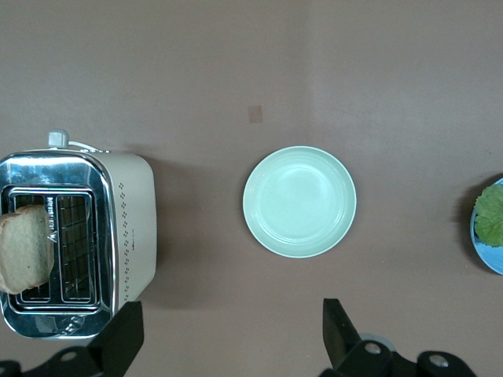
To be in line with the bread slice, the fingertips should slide 27 centimeters left.
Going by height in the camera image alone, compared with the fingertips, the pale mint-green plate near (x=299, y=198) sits higher.
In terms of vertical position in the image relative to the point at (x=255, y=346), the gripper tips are further up.
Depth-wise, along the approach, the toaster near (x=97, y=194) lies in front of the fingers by 21 centimeters.
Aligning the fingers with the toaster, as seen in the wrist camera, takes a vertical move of 4 centimeters up.
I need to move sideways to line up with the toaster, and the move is 18 centimeters left.
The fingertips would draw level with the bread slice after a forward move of 21 centimeters.
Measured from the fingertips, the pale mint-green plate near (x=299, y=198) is 40 centimeters away.
